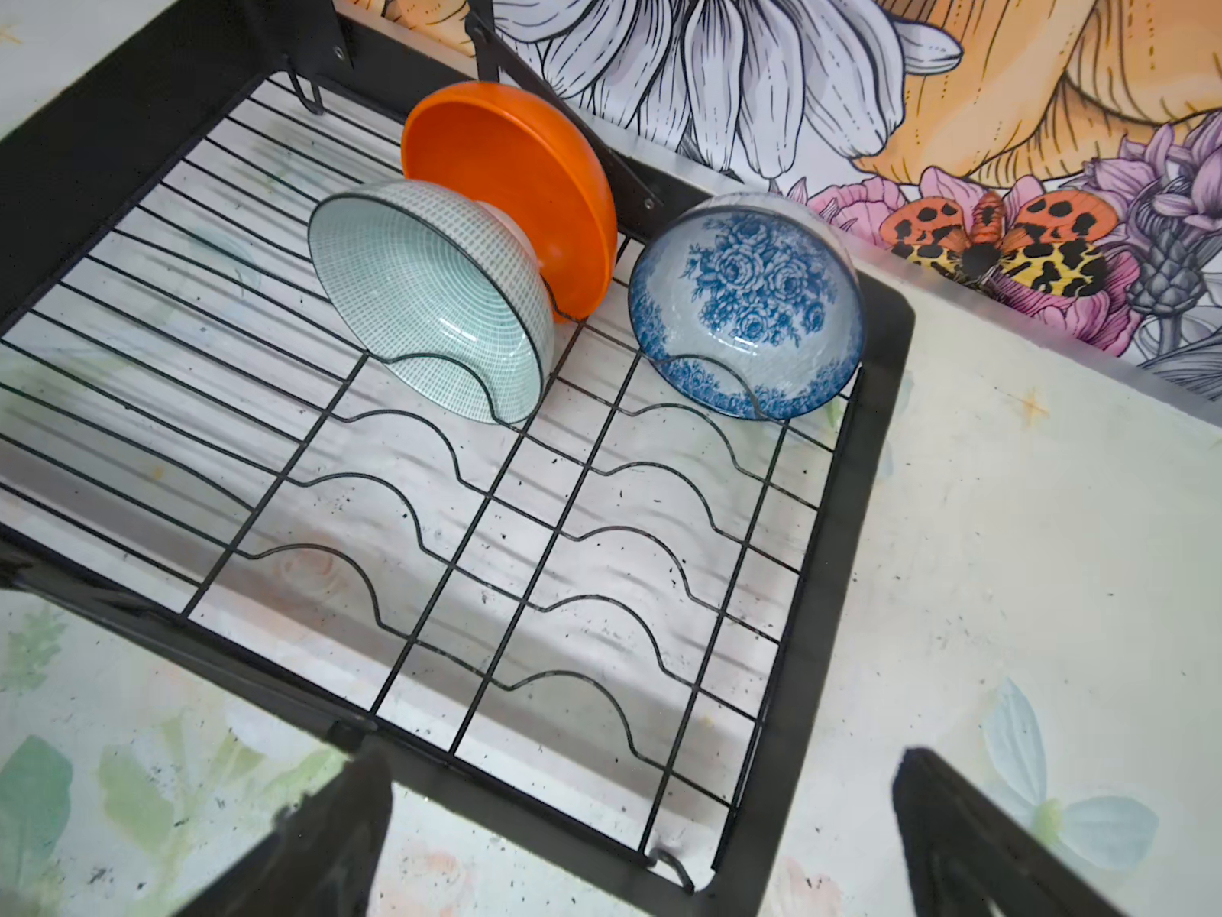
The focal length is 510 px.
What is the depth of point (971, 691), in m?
0.285
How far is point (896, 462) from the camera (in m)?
0.322
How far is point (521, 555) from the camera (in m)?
0.259
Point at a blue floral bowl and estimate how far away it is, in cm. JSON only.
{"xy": [752, 310], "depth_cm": 29.5}
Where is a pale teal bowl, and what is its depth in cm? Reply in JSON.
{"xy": [435, 293], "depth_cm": 26.3}
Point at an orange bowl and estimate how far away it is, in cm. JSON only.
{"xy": [513, 182], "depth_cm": 26.0}
